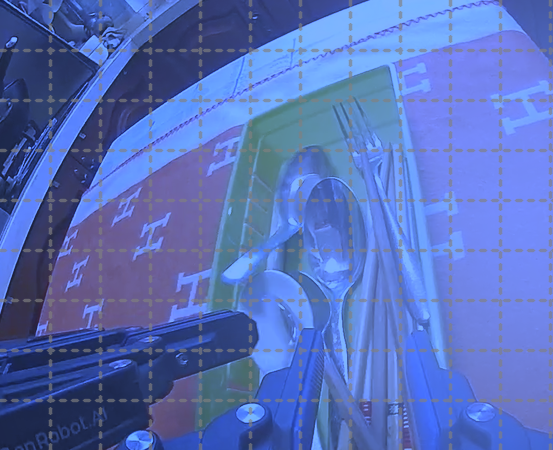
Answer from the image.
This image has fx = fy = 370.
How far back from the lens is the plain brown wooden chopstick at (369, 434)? 0.135 m
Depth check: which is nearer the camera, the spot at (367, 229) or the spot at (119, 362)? the spot at (119, 362)
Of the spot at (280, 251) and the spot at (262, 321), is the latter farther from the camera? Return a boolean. false
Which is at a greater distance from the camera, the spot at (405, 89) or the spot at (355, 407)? the spot at (405, 89)
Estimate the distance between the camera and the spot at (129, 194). 0.465 m
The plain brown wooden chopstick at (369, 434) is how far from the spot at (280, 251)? 0.127 m
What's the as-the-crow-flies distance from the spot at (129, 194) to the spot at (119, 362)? 0.408 m
